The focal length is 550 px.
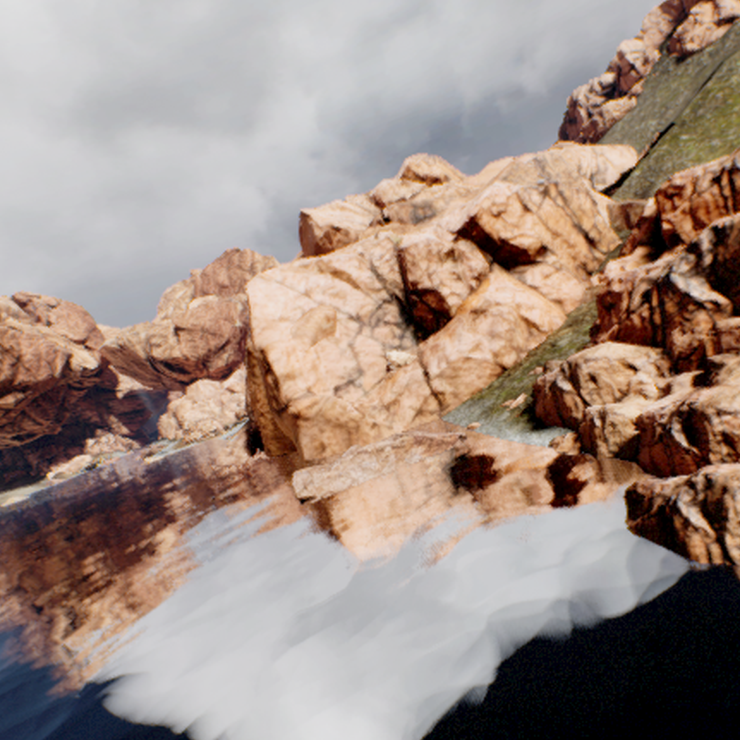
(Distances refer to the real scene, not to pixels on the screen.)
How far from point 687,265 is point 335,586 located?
24.8 m

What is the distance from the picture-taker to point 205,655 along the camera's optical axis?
20.9 m

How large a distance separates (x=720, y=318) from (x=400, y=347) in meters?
39.7

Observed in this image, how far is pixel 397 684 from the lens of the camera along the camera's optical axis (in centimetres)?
1488

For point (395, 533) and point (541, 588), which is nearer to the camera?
point (541, 588)

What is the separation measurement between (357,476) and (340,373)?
22.4 metres

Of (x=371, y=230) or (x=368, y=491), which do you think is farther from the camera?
(x=371, y=230)

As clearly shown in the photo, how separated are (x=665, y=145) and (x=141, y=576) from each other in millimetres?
83641

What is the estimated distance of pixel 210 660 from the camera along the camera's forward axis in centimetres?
2033

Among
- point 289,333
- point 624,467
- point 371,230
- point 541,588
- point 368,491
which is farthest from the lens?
point 371,230

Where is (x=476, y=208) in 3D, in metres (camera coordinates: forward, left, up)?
(60.94, -11.72, 17.13)

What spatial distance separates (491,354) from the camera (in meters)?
51.4

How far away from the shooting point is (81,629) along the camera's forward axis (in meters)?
28.6

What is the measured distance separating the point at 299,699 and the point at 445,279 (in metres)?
50.1

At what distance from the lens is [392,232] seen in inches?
2672

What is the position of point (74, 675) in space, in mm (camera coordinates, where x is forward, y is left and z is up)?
(23216, 12482, -13043)

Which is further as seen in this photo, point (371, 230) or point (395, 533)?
point (371, 230)

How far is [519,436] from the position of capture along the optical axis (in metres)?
35.5

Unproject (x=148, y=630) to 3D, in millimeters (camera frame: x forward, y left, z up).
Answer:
(25240, 10196, -12151)

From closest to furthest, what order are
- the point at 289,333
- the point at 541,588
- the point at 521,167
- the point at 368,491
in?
the point at 541,588 < the point at 368,491 < the point at 289,333 < the point at 521,167

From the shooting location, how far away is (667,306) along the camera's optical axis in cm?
2884

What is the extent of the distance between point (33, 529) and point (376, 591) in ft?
209

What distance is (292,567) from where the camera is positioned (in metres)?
26.8
